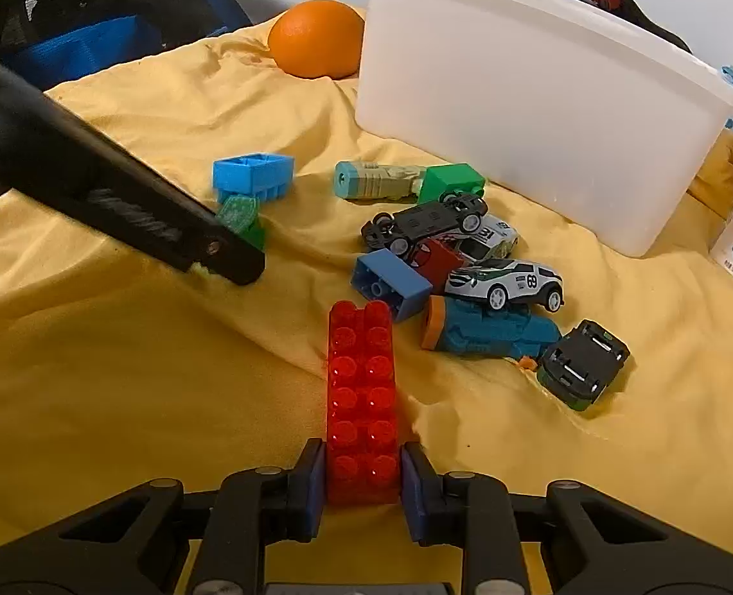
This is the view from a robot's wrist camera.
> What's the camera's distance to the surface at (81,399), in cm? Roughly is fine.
15 cm
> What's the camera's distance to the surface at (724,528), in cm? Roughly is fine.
14 cm
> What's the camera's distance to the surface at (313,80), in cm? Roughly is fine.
39 cm
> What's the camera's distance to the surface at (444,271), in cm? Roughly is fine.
21 cm
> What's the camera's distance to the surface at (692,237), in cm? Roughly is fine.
33 cm
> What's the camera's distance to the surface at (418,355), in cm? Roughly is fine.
19 cm
